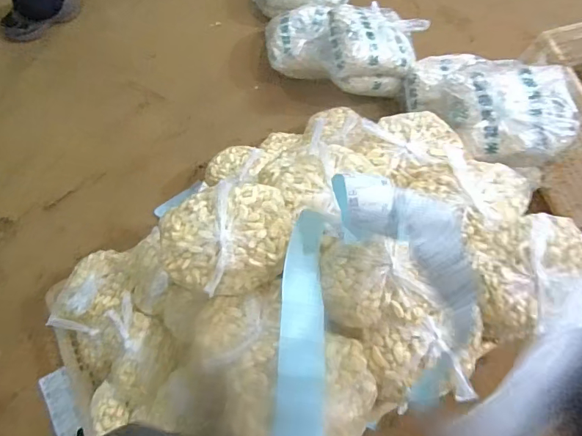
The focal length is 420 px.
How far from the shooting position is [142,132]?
1341 mm

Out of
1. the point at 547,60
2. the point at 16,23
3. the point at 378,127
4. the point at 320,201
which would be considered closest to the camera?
the point at 320,201

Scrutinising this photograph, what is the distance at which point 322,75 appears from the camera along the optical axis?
51.23 inches

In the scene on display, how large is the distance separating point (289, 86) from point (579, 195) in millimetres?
921

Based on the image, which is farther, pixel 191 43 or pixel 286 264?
pixel 191 43

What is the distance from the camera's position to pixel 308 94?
54.93 inches

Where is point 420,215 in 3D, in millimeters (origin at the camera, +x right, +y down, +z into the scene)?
(179, -6, 603)

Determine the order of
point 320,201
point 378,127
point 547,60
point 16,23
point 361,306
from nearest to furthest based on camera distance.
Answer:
point 361,306 < point 320,201 < point 378,127 < point 547,60 < point 16,23

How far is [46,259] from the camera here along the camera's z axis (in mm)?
1216

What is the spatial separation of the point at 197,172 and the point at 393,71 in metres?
0.673

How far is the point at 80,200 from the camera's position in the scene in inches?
49.92

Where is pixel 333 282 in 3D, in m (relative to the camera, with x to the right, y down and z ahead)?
(0.068, 0.103, 0.712)

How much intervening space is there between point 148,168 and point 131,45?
44.2cm

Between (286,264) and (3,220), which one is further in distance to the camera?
(3,220)

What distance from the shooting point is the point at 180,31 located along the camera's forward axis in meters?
1.402

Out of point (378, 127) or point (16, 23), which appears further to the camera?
point (16, 23)

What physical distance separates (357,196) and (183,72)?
1018 millimetres

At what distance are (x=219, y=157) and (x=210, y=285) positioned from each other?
1.785ft

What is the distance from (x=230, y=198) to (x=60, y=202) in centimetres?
80.9

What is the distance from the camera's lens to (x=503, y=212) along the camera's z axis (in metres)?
0.807

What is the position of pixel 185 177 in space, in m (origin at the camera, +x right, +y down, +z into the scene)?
(-0.342, -0.132, 1.333)

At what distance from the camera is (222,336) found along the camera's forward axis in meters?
0.732

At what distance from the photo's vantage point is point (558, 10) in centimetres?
161.4
